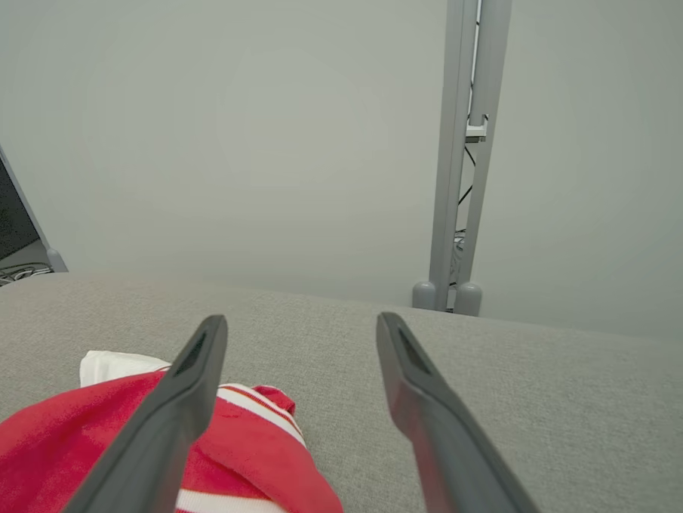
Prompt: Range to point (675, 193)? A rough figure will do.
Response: Approx. 522mm.

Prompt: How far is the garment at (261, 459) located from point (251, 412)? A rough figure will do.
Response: Approx. 34mm.

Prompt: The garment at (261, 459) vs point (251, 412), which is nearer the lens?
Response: The garment at (261, 459).

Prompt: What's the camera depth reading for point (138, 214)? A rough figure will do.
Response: Approx. 799mm.

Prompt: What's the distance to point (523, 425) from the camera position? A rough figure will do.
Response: Approx. 245mm.

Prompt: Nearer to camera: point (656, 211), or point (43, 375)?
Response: Point (43, 375).

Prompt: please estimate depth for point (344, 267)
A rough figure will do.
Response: Approx. 708mm.

